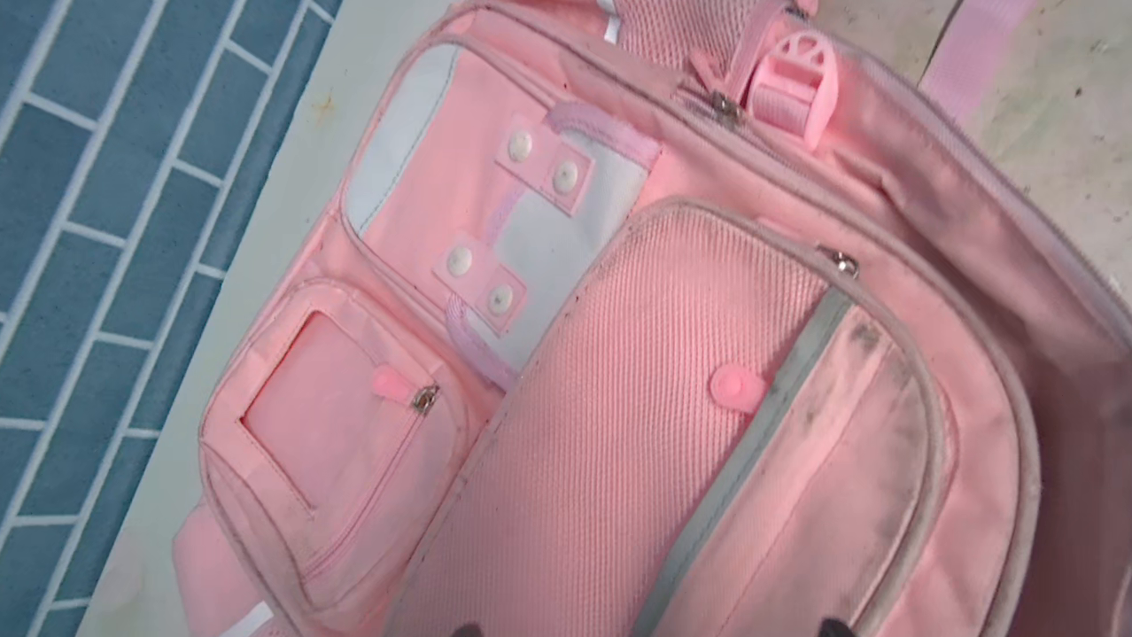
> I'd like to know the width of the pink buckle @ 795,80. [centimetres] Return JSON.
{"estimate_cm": 3.0}
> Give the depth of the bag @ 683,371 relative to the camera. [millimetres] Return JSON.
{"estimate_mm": 187}
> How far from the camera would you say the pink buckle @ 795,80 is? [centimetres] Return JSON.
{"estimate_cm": 20.3}
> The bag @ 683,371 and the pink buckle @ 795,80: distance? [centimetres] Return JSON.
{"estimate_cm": 10.1}
